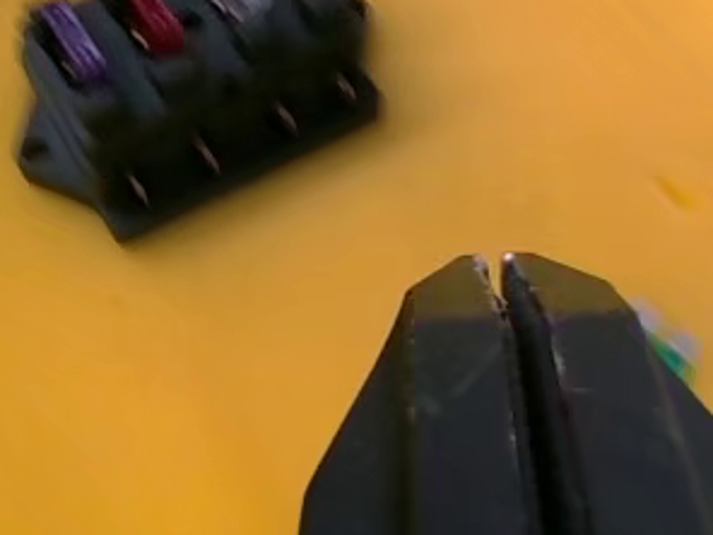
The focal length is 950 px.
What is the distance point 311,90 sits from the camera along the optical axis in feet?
0.652

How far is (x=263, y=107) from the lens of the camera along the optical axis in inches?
7.68

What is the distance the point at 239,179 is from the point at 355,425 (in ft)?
0.440

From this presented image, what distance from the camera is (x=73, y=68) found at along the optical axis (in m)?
0.180

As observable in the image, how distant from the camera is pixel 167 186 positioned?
0.193 meters

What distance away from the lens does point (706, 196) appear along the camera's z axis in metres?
0.207

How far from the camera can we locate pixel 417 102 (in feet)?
0.714

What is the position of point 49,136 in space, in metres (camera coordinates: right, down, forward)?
(-0.064, -0.028, 0.200)

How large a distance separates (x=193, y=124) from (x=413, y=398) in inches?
5.09

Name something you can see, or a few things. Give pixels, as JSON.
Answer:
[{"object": "fuse", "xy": [668, 345]}]

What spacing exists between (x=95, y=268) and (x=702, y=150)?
5.37 inches

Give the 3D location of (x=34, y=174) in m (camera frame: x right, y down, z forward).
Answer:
(-0.066, -0.019, 0.198)

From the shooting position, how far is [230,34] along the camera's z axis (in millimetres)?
188

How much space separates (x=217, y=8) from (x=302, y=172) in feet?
0.131

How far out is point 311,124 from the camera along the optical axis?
0.665ft
